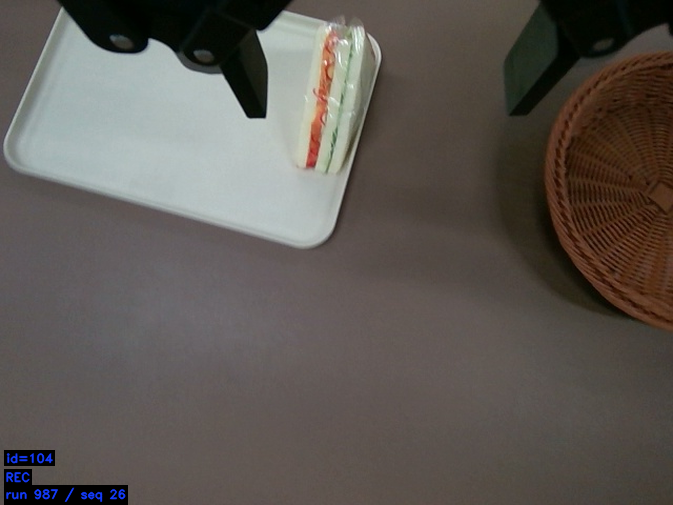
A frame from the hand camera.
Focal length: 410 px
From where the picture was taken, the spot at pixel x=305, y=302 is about 0.430 metres away.
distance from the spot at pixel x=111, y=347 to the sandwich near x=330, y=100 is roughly 0.341 metres
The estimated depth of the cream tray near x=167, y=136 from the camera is 0.455 metres.
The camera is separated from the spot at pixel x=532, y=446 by 0.411 metres.
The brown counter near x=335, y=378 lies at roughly 0.418 metres from the camera.
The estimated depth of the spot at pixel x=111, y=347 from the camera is 0.417 metres.
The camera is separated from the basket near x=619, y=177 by 0.444 metres.
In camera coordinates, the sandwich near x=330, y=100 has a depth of 0.422 metres.
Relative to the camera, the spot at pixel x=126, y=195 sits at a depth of 0.443 metres.
